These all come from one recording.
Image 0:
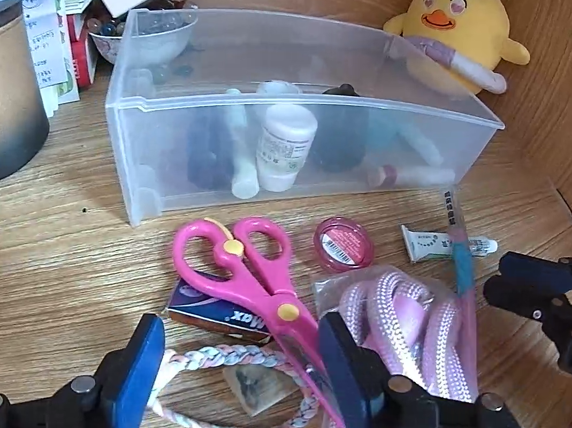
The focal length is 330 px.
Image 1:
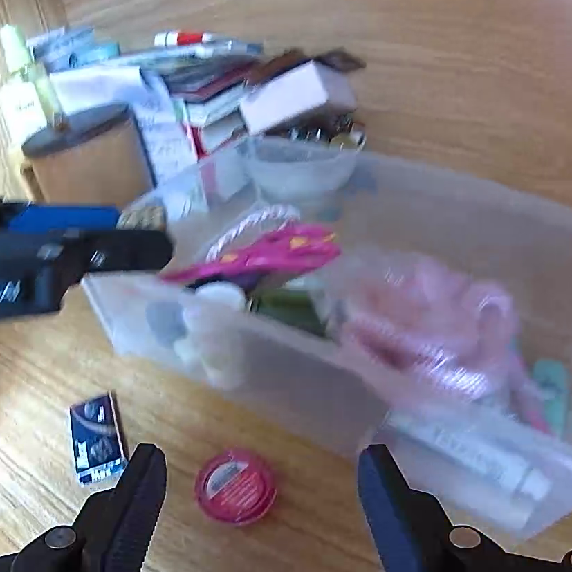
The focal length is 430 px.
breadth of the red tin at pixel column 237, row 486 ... 4 cm
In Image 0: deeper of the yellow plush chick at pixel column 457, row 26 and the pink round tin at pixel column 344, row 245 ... the yellow plush chick
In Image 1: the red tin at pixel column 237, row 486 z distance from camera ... 18 cm
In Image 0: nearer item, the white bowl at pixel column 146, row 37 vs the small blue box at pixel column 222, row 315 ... the small blue box
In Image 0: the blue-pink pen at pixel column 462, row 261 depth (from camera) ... 16 cm
